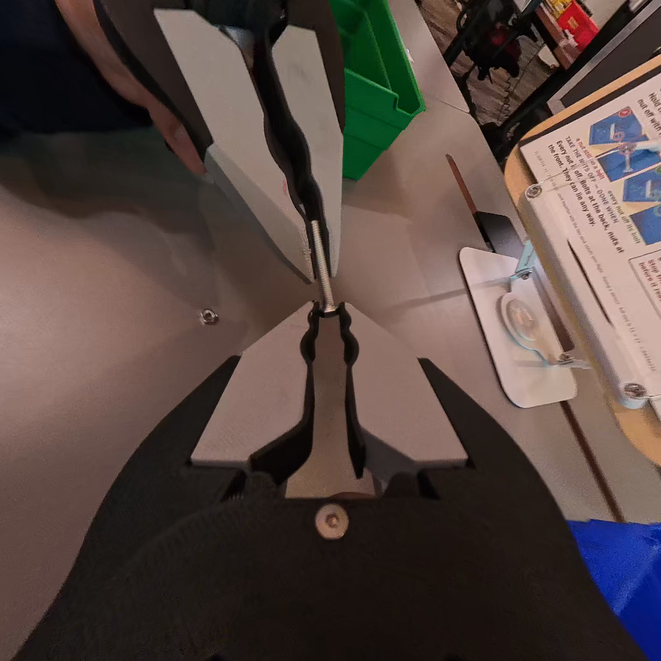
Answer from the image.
Question: Who is nearer to the camera, the spot at x=453, y=20 or the spot at x=404, y=78? Format: JSON
Answer: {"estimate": "spot at x=404, y=78"}

Question: Check which of the spot at x=400, y=52 and the spot at x=638, y=554 is farther from the camera. Format: JSON
Answer: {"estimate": "spot at x=400, y=52"}

Question: Which of these is closer to the viewer: the spot at x=337, y=174 or the spot at x=527, y=193? Format: JSON
Answer: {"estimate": "spot at x=337, y=174"}

Question: What's the depth of the spot at x=454, y=201 in this frame? (in mm) Format: JSON
Answer: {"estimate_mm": 442}

